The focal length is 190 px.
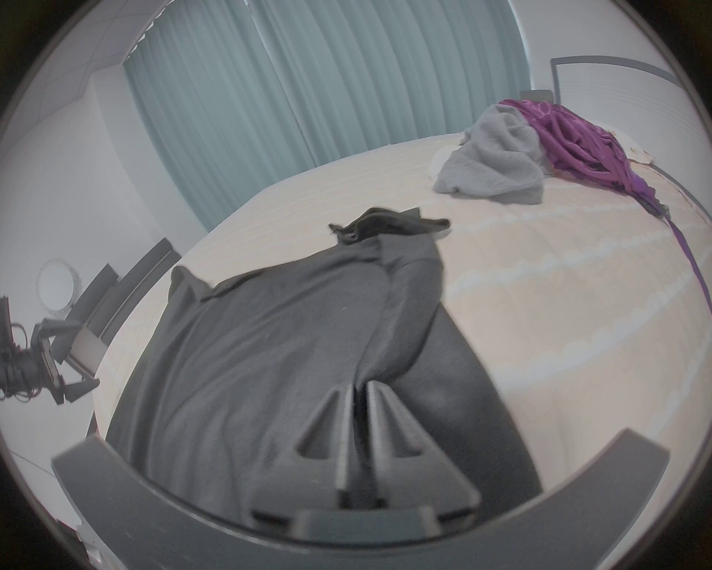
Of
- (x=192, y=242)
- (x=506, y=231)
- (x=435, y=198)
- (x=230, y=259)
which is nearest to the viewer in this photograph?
(x=506, y=231)

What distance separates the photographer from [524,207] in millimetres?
178

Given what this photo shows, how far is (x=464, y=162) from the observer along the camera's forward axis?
225 mm

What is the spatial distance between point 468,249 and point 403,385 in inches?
5.30

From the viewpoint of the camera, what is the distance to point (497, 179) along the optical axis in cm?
18.8

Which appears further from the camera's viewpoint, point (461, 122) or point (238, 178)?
point (238, 178)

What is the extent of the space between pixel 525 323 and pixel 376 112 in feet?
4.91

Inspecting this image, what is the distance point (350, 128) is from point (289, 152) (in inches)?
20.37

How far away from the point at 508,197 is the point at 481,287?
0.16 metres

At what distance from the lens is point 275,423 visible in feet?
0.33

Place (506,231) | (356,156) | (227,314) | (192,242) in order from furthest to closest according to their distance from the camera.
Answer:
1. (192,242)
2. (356,156)
3. (227,314)
4. (506,231)

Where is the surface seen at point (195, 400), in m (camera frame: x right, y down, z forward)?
(-0.150, 0.108, 0.131)

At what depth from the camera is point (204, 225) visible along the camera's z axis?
1.90 metres

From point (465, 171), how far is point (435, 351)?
0.834ft

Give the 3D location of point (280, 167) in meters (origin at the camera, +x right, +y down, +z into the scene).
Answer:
(-0.620, -0.973, 1.378)

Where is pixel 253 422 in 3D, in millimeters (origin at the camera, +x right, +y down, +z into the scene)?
(-70, 93, 105)

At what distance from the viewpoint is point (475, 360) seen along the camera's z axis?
90 mm

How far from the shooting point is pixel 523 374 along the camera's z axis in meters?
0.08

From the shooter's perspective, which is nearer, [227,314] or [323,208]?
[227,314]

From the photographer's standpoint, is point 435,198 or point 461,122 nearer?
point 435,198

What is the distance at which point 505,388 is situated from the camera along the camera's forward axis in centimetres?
8.0

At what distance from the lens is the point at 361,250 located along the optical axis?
0.19 meters

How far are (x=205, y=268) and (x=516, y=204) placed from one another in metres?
0.59
